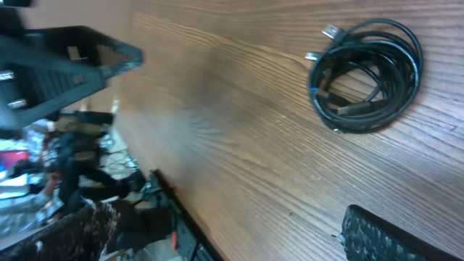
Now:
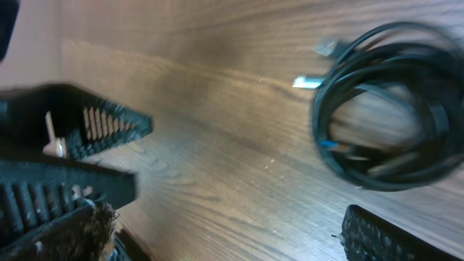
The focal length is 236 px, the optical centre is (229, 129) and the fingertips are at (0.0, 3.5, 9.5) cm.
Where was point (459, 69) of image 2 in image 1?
[414, 56]
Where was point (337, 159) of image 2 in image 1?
[318, 100]
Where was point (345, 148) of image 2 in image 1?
[324, 93]
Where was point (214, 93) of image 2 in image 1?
[250, 64]
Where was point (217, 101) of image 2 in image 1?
[252, 70]
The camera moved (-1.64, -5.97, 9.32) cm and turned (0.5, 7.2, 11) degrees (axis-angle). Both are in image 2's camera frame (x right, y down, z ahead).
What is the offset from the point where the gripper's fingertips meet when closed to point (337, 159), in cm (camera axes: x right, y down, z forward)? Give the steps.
Match in image 1: (318, 100)
Lens distortion: small
With the camera's turn undone = (318, 100) rotated by (-0.5, -7.2, -11) degrees = (279, 90)
Shift in y = 90 - 159 = -69 px
Pixels from centre = 90 - 129 = -39 px
Depth = (focal length * move down - pixels from centre * move ahead) / shift = (236 * (-5.97) - (-39) * 9.32) / (-69) = (-1408.92 - (-363.48)) / (-69) = -1045.44 / (-69) = 15.2 cm
Right of the camera = (x - centre x) * depth / focal length = (337 - 229) * 15.2 / 236 = 7.0 cm
Down from the camera = (y - centre y) * depth / focal length = (159 - 129) * 15.2 / 236 = 1.9 cm
Offset = (right, down, depth) - fingertips = (7.0, 1.9, 15.2) - (0.0, 3.5, 9.5) = (7.0, -1.6, 5.7) cm
Between the fingers? no
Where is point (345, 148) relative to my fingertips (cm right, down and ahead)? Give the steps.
Match in image 1: (324, 93)
Lens distortion: small
With the camera's turn undone = (324, 93) rotated by (-0.5, -7.2, -11) degrees = (283, 82)
Shift in y = 82 - 148 = -66 px
Pixels from centre = 82 - 129 = -47 px
Depth = (focal length * move down - pixels from centre * move ahead) / shift = (236 * (-5.97) - (-47) * 9.32) / (-66) = (-1408.92 - (-438.04)) / (-66) = -970.88 / (-66) = 14.7 cm
Right of the camera = (x - centre x) * depth / focal length = (345 - 229) * 14.7 / 236 = 7.2 cm
Down from the camera = (y - centre y) * depth / focal length = (148 - 129) * 14.7 / 236 = 1.2 cm
Offset = (right, down, depth) - fingertips = (7.2, 1.2, 14.7) - (0.0, 3.5, 9.5) = (7.2, -2.3, 5.2) cm
Between the fingers? no
